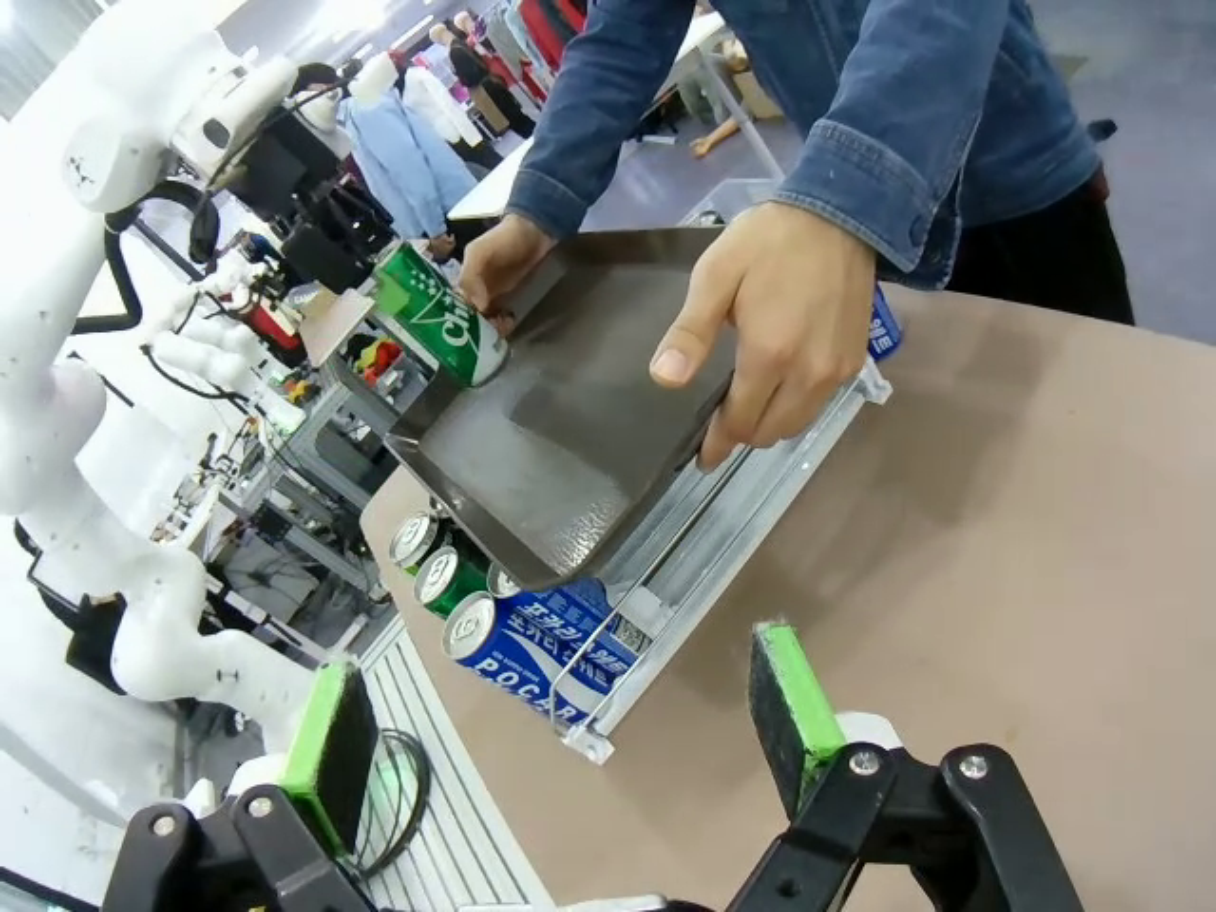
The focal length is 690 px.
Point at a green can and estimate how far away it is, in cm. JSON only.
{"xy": [449, 331], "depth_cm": 52.9}
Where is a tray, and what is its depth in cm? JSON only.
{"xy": [546, 460], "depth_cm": 50.3}
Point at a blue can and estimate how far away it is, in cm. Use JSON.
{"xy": [479, 641], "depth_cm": 43.7}
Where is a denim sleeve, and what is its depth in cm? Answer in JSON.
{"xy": [614, 67], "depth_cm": 61.7}
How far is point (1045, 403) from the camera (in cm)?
42.9
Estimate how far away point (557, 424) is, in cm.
52.4
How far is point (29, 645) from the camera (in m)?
2.441
